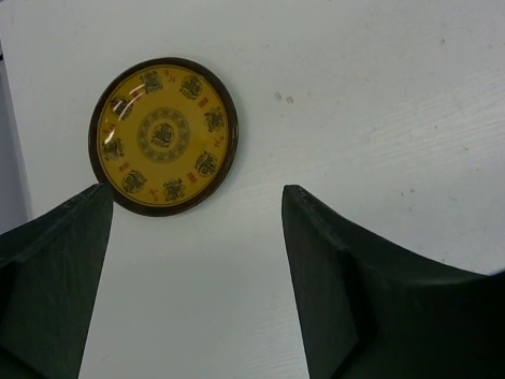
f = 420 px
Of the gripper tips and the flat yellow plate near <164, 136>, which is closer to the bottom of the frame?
the gripper tips
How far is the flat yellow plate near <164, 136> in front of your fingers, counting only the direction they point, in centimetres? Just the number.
18.2
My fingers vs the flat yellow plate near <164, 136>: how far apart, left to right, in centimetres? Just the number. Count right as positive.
-3.8
